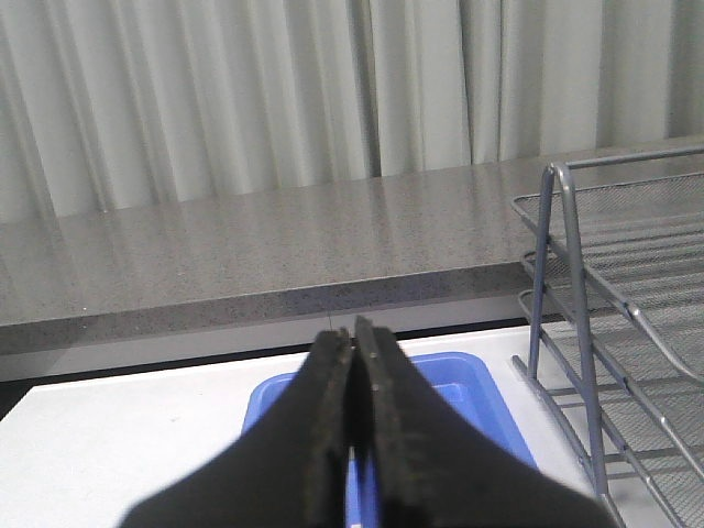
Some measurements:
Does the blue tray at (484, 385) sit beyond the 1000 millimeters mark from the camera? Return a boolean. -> false
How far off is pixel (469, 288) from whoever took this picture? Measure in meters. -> 0.712
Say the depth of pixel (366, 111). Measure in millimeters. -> 1235
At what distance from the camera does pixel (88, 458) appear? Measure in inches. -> 23.0
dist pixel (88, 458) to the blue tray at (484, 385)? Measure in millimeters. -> 429
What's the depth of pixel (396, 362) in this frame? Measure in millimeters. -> 102
